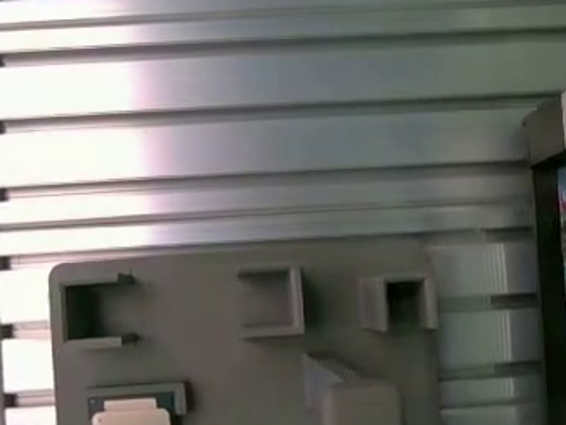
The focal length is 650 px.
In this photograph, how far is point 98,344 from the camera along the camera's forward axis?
31.7cm

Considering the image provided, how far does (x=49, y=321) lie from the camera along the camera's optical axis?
1.198 feet

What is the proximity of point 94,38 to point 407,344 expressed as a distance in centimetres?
25.7

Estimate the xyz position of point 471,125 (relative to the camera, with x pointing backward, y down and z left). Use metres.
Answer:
(-0.393, -0.051, -0.111)

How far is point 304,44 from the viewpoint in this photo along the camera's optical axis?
39.2 cm

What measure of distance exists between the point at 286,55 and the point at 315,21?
0.03 meters

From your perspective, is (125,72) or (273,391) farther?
(125,72)

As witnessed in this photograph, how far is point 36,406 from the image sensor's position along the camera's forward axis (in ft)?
1.17

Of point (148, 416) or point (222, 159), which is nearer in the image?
point (148, 416)

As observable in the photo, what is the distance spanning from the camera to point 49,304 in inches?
14.06

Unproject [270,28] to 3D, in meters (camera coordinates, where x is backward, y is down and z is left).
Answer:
(-0.392, -0.108, 0.008)

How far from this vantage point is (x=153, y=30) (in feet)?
1.27

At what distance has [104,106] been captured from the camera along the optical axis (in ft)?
1.25

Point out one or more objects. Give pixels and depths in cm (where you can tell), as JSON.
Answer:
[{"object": "slatted aluminium table", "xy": [270, 88], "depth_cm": 38.7}, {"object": "holder block", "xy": [253, 347]}]

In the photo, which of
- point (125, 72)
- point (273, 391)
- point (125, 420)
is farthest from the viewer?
point (125, 72)

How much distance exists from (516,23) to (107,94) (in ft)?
0.81

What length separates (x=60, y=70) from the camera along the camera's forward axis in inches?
14.99

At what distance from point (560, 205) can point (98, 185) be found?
0.866 feet
